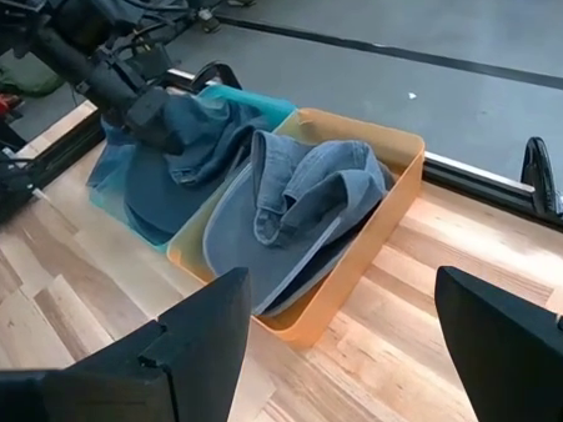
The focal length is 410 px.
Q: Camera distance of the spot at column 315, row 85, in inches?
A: 88.4 in
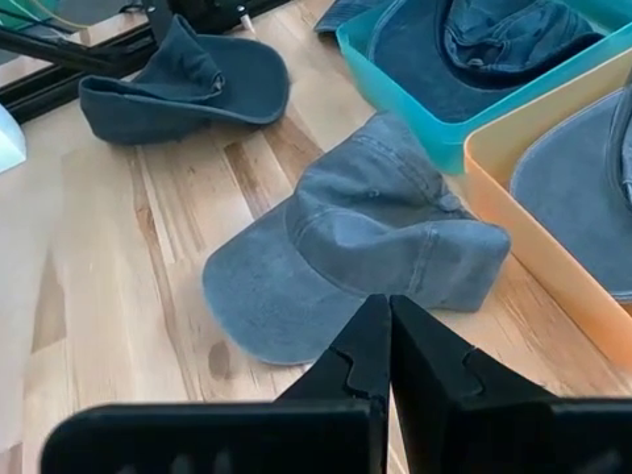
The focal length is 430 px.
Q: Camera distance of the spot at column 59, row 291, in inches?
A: 16.1 in
